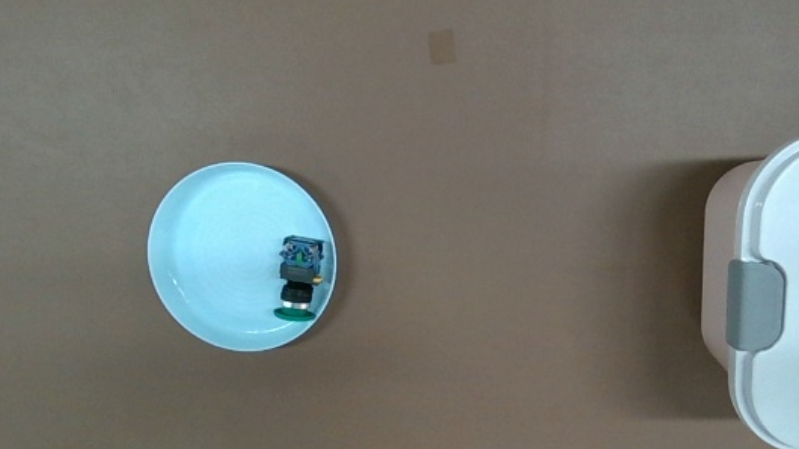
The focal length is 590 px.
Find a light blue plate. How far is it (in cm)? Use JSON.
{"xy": [223, 219], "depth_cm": 57.3}
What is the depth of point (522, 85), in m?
0.538
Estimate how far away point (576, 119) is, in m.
0.540
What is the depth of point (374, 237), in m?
0.569
